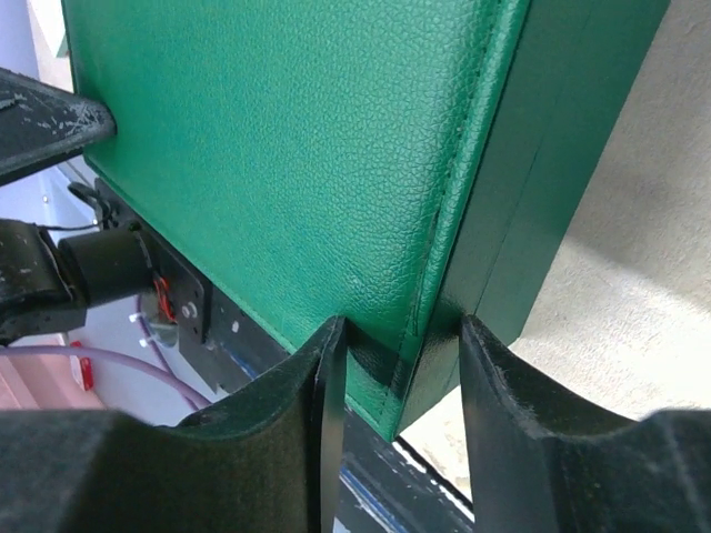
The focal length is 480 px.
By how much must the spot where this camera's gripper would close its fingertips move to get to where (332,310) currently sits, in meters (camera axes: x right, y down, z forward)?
(-0.022, -0.004, 0.002)

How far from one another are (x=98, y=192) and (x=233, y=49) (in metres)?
0.408

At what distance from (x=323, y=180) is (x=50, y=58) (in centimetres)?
52.1

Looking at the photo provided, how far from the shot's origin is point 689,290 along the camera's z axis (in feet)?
0.498

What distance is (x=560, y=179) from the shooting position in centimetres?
14.4

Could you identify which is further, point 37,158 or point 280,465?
point 37,158

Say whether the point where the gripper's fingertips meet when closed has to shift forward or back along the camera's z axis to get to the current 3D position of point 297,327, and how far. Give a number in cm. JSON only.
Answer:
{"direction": "forward", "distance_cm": 2.0}

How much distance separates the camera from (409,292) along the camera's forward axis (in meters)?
0.125

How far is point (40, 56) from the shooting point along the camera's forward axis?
0.545 metres

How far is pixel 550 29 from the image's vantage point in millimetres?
98

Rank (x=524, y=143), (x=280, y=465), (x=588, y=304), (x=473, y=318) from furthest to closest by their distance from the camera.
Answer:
(x=588, y=304) > (x=473, y=318) > (x=524, y=143) > (x=280, y=465)

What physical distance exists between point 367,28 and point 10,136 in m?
0.180

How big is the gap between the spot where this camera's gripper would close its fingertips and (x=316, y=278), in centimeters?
3.1

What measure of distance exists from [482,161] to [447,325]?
0.050 m

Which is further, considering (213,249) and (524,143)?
(213,249)

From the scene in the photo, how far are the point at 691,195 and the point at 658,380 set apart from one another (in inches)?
2.75

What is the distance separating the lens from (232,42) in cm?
15.1

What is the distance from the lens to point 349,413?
314mm

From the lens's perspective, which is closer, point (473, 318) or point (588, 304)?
point (473, 318)

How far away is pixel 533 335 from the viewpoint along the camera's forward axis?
202mm

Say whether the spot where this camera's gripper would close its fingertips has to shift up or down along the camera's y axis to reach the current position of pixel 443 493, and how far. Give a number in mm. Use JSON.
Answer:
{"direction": "down", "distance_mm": 113}

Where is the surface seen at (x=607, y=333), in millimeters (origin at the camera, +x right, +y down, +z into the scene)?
(98, 26, 177)

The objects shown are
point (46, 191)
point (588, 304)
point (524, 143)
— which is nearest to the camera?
point (524, 143)

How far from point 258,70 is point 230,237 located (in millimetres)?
63

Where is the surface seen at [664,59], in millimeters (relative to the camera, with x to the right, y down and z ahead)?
(96, -64, 140)

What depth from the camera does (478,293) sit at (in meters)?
0.140

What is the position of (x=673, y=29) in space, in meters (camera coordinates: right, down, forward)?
(0.096, -0.072, 0.136)
